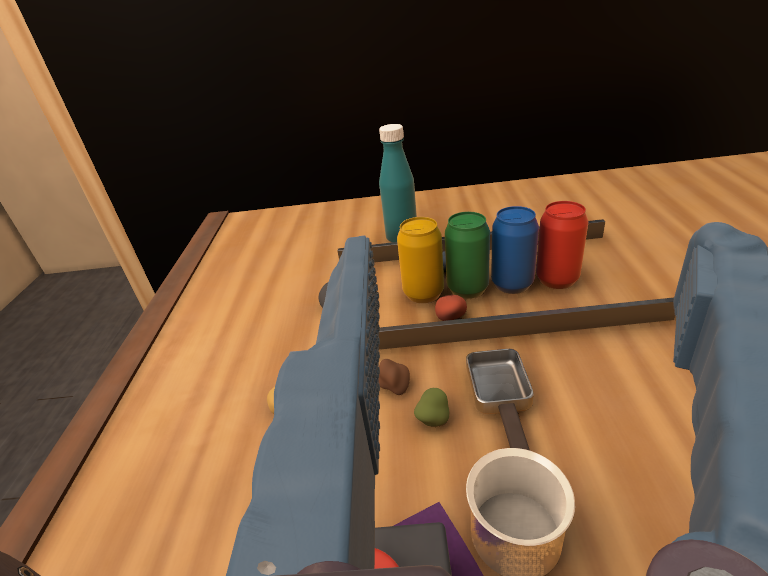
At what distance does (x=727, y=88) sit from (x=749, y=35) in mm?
126

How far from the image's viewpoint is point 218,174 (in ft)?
4.456

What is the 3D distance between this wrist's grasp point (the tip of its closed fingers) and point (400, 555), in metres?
0.209

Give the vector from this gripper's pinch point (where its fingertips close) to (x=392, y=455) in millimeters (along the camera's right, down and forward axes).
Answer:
(11, 162, 228)

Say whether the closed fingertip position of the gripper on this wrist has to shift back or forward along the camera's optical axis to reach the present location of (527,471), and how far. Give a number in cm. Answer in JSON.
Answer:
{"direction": "forward", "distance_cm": 16.1}

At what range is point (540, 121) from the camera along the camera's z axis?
4.250 ft

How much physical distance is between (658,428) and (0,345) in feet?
8.278

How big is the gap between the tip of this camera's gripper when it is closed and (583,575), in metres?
0.288

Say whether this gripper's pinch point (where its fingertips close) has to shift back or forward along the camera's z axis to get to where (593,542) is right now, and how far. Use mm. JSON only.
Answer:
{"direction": "forward", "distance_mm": 146}

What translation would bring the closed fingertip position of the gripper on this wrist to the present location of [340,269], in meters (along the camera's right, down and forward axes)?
(-0.013, 0.000, -0.023)

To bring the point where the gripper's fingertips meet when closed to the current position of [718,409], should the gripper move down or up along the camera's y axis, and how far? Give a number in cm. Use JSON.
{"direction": "down", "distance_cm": 3.6}

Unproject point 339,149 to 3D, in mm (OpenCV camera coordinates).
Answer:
(-126, -393, 1326)

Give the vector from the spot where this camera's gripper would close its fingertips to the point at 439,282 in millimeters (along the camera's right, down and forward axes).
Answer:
(75, 0, 400)

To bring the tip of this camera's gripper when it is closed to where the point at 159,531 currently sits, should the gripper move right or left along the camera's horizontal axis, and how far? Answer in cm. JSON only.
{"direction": "left", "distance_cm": 18.7}

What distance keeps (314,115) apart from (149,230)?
64.1 cm

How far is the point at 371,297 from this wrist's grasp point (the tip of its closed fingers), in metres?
0.038

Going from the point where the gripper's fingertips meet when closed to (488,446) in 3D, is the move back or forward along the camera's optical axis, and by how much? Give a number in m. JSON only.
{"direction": "forward", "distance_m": 0.225}

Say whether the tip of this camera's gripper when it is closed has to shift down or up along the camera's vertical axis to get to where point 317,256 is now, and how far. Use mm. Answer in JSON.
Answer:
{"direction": "up", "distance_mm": 43}

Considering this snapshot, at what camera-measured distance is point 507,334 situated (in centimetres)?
54.4

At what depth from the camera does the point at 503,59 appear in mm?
1204
